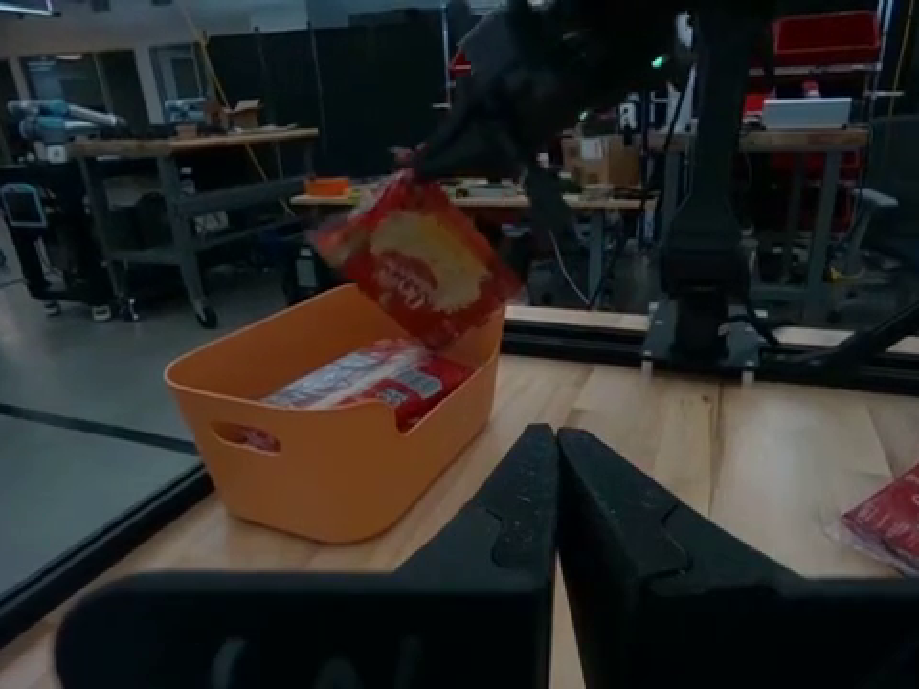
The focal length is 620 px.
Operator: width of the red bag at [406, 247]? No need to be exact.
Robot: 134 mm.
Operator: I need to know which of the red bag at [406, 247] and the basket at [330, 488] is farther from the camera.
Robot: The red bag.
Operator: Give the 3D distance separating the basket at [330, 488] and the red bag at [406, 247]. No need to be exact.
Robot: 196 mm.
